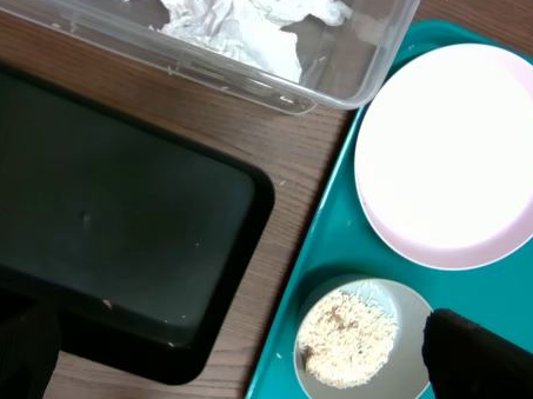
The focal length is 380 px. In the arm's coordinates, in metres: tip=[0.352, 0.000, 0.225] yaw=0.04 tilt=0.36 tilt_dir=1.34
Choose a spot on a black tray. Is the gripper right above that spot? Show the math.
Black tray: pixel (47, 203)
Spot straight below the gripper: (215, 198)
Error right in the image ~ -0.137 m
Error up in the image ~ -0.003 m
Image right, in the arm's axes = (cos(yaw), sin(yaw)) = (cos(0.04), sin(0.04)) = (0.999, 0.040)
Image up, in the arm's axes = (-sin(yaw), cos(yaw)) = (-0.040, 0.999)
Move = error right * image right + error up * image up = -0.137 * (0.999, 0.040) + (-0.003) * (-0.040, 0.999) = (-0.137, -0.008) m
Goal = tip + move = (0.352, 0.000) + (-0.137, -0.008) = (0.215, -0.008) m
Length of the move = sqrt((-0.137)**2 + (-0.008)**2) = 0.137 m
Lined up (within 0.02 m)? 0.137 >= 0.02, so no
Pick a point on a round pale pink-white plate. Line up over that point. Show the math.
Round pale pink-white plate: pixel (462, 146)
Spot straight below the gripper: (215, 198)
Error right in the image ~ 0.213 m
Error up in the image ~ 0.046 m
Image right, in the arm's axes = (cos(yaw), sin(yaw)) = (cos(0.04), sin(0.04)) = (0.999, 0.040)
Image up, in the arm's axes = (-sin(yaw), cos(yaw)) = (-0.040, 0.999)
Move = error right * image right + error up * image up = 0.213 * (0.999, 0.040) + 0.046 * (-0.040, 0.999) = (0.211, 0.054) m
Goal = tip + move = (0.352, 0.000) + (0.211, 0.054) = (0.563, 0.054) m
Length of the move = sqrt(0.211**2 + 0.054**2) = 0.218 m
Already lined up (within 0.02 m)? 0.218 >= 0.02, so no
